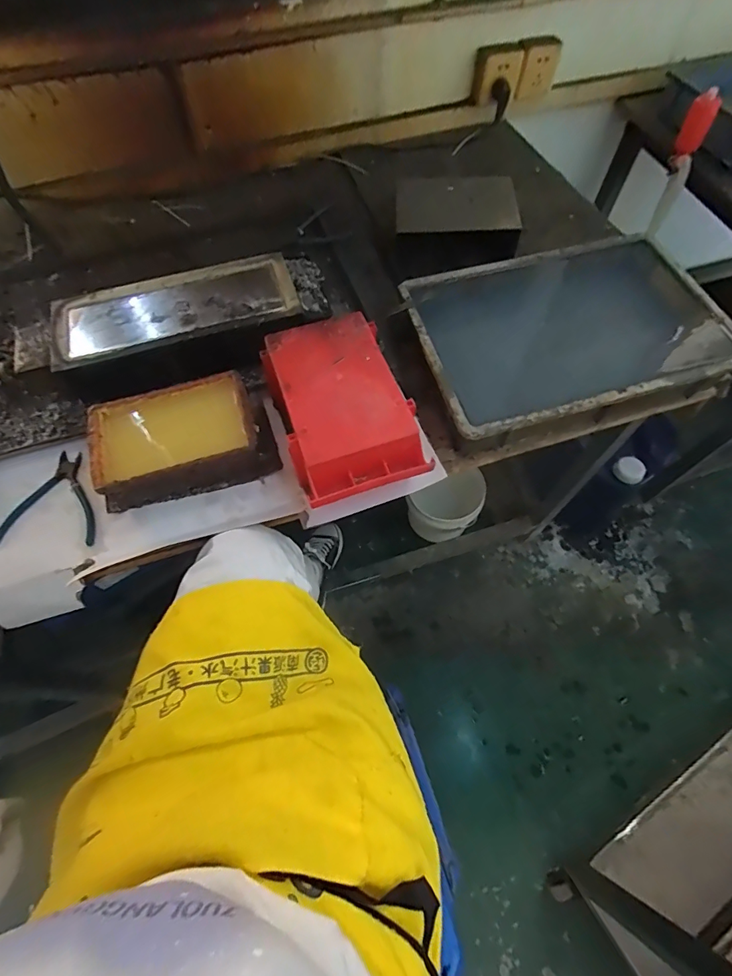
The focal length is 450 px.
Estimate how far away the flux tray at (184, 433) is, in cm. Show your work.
Edges: (89, 474), (271, 427)
True size: about 25.3 cm
Size in the image = sqrt((271 - 89)^2 + (474 - 427)^2) = 188 px
Distance from the camera = focal length * true size / size in the image = 450 * 25.3 / 188 = 60.6 cm
